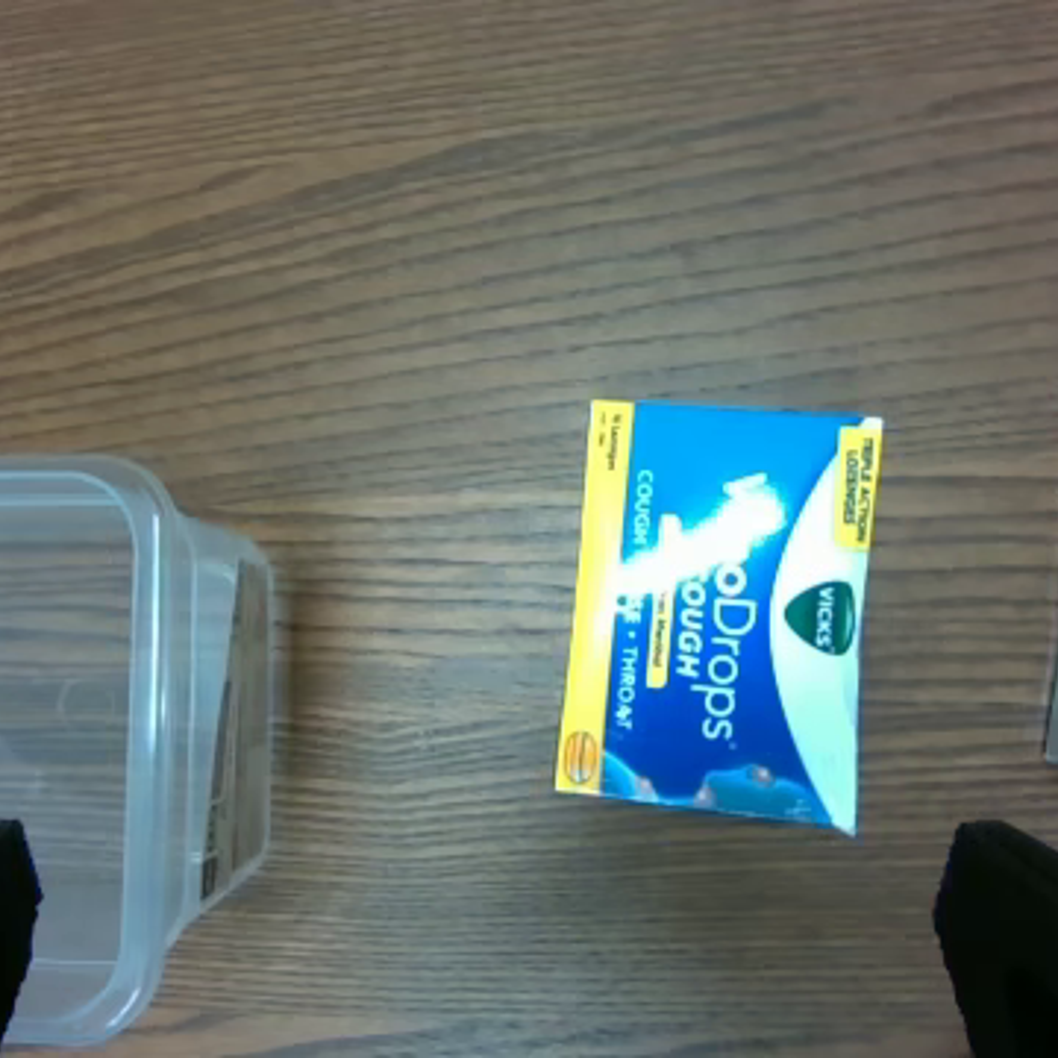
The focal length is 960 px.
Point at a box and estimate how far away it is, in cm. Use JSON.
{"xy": [727, 515], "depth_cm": 26.5}
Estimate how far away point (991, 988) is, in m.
0.09
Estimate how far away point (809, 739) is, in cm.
25.6
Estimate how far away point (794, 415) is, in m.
0.27
